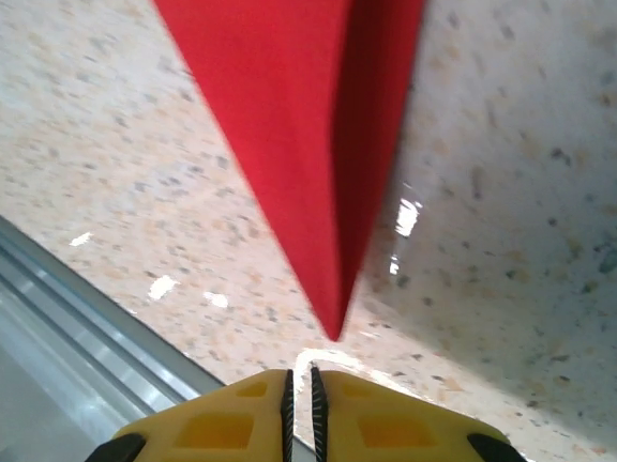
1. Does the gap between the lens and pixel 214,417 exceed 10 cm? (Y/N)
N.
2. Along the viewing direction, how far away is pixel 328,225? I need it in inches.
3.9 in.
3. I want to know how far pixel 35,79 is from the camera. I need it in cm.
17.2 cm.
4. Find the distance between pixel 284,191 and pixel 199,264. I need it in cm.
Estimated: 5.5 cm.
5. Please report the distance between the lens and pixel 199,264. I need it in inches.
Roughly 5.8 in from the viewpoint.
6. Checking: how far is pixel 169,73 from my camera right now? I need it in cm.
Roughly 12.5 cm from the viewpoint.
